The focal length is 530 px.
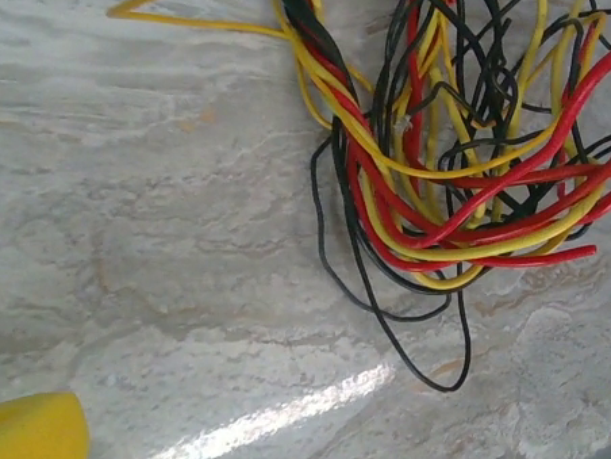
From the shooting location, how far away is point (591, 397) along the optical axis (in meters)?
0.226

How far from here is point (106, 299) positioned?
153 millimetres

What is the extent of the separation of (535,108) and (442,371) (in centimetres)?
11.2

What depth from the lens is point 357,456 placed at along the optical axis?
0.182 meters

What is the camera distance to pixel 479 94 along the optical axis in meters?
0.195

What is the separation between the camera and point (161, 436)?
0.520 feet

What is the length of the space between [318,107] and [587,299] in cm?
14.7

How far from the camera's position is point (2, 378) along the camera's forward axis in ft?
0.472

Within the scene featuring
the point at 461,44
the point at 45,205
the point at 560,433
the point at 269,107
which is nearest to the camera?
the point at 45,205

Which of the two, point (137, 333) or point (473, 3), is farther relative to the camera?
point (473, 3)

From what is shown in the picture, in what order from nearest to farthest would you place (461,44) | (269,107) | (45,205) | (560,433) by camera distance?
(45,205) < (269,107) < (461,44) < (560,433)

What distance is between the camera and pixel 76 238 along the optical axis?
0.493 ft

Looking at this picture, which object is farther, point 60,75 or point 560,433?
point 560,433

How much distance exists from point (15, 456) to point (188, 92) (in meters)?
0.110

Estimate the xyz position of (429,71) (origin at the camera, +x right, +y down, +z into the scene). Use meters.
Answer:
(0.044, -0.056, 0.185)

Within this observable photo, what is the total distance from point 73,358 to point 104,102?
72 millimetres

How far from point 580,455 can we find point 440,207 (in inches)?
5.29

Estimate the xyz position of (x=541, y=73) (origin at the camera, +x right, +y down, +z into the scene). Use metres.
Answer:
(0.099, -0.065, 0.214)

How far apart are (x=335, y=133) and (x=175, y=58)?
0.054m

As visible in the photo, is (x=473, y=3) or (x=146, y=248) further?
(x=473, y=3)

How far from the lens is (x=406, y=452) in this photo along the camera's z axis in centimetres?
19.0

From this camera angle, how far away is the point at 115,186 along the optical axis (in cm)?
15.4

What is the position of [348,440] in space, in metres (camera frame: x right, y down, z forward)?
(0.015, 0.072, 0.181)
